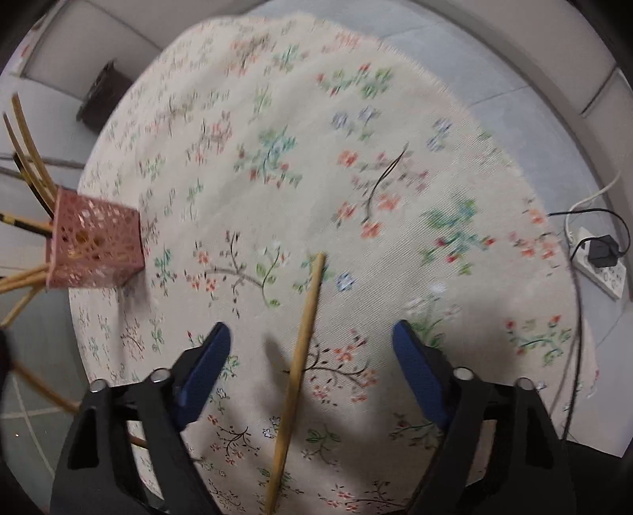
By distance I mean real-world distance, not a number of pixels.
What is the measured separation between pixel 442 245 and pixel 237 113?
0.596ft

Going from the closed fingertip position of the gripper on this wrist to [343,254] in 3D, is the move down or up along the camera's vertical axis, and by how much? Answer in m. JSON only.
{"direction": "up", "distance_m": 0.041}

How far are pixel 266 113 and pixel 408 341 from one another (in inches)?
6.88

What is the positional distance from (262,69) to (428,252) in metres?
0.204

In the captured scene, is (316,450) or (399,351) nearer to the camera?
(399,351)

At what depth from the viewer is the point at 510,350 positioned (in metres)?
0.095

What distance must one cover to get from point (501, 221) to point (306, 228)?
0.375 feet

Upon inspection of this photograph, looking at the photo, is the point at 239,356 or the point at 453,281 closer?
the point at 453,281

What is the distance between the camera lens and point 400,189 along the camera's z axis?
124 mm

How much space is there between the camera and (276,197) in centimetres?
15.0

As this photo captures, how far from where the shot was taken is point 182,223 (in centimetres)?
17.7

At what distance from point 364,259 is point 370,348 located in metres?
0.049

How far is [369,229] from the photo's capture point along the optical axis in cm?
12.9

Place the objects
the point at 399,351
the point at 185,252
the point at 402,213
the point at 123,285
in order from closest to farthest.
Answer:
1. the point at 399,351
2. the point at 402,213
3. the point at 185,252
4. the point at 123,285

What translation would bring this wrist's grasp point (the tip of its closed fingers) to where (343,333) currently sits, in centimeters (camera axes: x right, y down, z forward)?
(1.6, 0.3, 0.1)

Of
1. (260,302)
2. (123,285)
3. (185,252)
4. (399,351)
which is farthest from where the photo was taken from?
(123,285)

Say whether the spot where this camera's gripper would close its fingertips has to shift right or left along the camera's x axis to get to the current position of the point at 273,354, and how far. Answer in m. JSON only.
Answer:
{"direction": "left", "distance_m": 0.025}

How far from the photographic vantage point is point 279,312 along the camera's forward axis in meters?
0.143

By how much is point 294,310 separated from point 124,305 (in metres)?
0.213

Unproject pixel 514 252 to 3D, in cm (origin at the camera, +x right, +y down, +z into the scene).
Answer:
(11.0, -0.5, 9.9)

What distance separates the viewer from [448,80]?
0.110m

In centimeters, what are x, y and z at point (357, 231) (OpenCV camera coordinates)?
(2.5, -1.7, 13.1)

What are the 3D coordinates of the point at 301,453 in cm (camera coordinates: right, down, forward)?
(-0.7, 13.3, 13.1)

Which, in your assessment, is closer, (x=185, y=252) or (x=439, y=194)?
(x=439, y=194)

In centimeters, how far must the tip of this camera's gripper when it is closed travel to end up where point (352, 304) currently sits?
2.5

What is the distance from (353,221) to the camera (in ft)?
0.434

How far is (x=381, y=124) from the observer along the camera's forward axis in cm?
12.8
